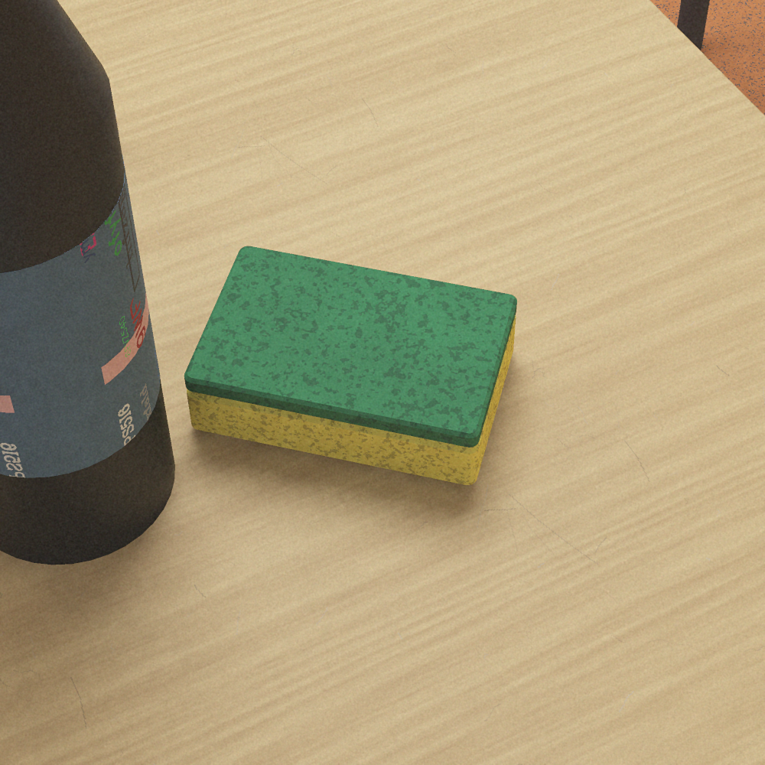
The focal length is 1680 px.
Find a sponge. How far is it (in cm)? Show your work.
Location: (353, 364)
Opposite edges: (203, 331), (501, 392)
Size in the image = sqrt((501 - 203)^2 + (392 - 331)^2) = 304 px
Actual size: about 8.7 cm
Distance = focal length * actual size / size in the image = 1680 * 8.7 / 304 = 48.1 cm
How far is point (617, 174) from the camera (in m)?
0.560
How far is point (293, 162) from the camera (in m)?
0.565
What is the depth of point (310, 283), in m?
0.496
